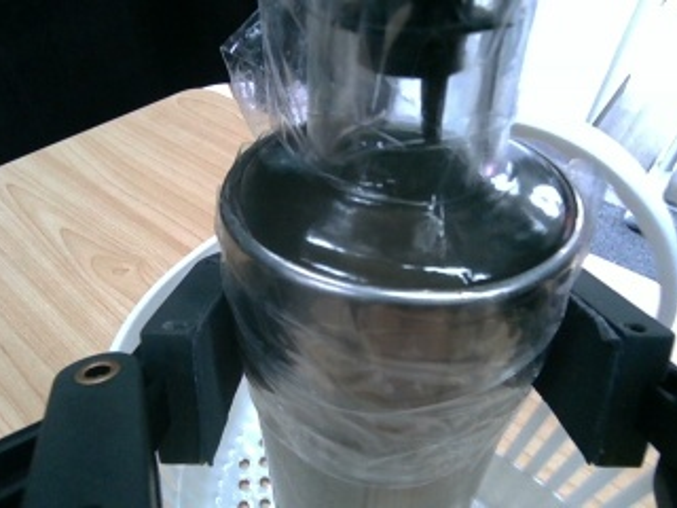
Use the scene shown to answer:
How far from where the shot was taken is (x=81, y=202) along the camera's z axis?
32.2 cm

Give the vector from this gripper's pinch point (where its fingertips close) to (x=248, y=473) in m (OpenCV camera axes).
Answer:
(-0.046, 0.083, 0.075)

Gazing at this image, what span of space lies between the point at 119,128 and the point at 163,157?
2.68 inches

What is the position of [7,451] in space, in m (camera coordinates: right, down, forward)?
(-0.045, 0.027, 0.062)

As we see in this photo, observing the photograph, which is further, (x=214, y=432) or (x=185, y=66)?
(x=185, y=66)

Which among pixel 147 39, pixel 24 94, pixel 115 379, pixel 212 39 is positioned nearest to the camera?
pixel 115 379

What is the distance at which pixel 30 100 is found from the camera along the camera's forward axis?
3.328 feet

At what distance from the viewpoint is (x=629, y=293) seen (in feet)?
0.909

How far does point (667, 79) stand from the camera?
6.905 ft

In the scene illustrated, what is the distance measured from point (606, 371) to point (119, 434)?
0.070m

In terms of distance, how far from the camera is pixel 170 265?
0.282m

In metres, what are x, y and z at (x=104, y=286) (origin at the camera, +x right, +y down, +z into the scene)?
(-0.136, 0.019, 0.268)

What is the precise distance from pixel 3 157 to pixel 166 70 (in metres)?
0.457

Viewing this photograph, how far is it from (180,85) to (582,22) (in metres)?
1.189

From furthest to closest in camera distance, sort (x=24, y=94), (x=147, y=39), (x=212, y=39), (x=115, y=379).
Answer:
(x=212, y=39) → (x=147, y=39) → (x=24, y=94) → (x=115, y=379)

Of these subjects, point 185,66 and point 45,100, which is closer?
point 45,100

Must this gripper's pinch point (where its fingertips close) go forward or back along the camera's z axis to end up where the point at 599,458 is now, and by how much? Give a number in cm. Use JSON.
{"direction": "back", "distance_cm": 3.7}

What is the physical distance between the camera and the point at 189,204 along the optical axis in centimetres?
32.6

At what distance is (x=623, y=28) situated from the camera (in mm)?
1309

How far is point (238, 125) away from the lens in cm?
41.0

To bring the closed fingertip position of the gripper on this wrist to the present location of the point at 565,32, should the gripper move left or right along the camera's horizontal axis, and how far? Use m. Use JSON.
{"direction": "right", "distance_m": 0.680}

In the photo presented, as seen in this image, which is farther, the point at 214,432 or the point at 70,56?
the point at 70,56

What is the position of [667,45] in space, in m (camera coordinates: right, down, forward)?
(1.756, -1.113, 2.419)

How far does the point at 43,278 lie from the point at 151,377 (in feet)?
0.809

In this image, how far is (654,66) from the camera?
2.195 metres

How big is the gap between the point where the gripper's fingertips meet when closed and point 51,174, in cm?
33.1

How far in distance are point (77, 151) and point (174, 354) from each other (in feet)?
1.197
